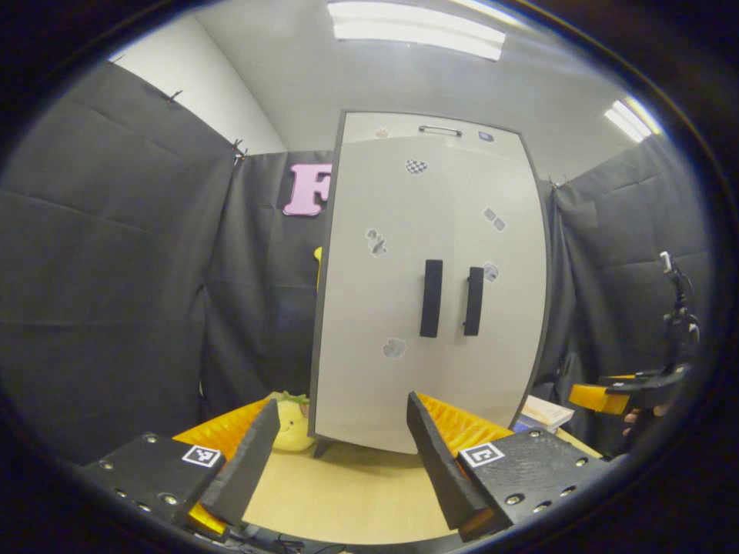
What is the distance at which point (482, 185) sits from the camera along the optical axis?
1.711 ft

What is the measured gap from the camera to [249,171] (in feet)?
3.812

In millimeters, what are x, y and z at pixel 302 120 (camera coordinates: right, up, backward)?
(-724, 2112, -2275)

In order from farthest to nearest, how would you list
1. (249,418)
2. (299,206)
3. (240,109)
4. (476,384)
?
1. (240,109)
2. (299,206)
3. (476,384)
4. (249,418)

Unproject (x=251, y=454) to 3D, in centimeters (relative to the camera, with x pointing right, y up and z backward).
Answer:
(-5.2, -9.6, -7.6)

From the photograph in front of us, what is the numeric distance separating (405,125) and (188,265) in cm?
110.9

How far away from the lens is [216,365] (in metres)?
1.013

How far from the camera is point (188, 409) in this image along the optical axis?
798 mm

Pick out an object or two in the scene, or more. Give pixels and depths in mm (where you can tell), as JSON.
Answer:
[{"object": "wooden table", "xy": [343, 492]}, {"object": "pale grey shoe cabinet", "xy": [428, 269]}, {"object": "yellow plush toy", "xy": [289, 423], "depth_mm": 618}]

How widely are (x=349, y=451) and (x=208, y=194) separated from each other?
143.9 centimetres

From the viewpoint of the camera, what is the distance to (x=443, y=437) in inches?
3.68

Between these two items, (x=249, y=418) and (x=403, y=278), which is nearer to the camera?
(x=249, y=418)

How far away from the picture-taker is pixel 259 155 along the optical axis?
3.866ft

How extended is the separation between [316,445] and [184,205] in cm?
125.6

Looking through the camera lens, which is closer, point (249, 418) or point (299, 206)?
point (249, 418)

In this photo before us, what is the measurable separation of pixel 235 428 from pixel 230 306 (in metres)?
1.158

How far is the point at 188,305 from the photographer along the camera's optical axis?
0.925m

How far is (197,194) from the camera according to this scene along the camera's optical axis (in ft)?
3.059
